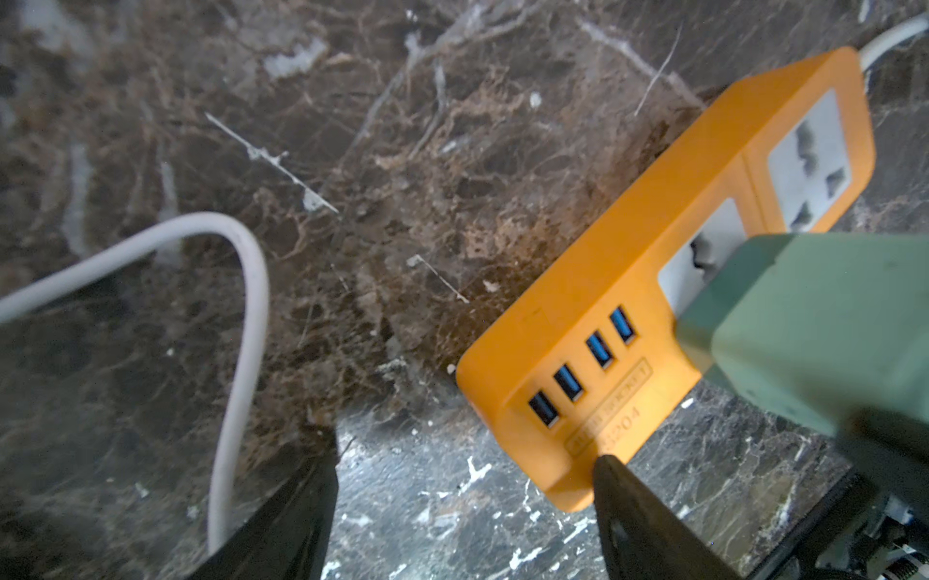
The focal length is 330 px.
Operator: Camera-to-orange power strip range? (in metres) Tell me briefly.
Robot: Close to 0.089 metres.
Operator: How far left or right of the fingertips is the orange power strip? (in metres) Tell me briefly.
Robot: About 0.032 metres to the right, I think.
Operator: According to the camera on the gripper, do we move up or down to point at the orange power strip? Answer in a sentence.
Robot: That's a move up.
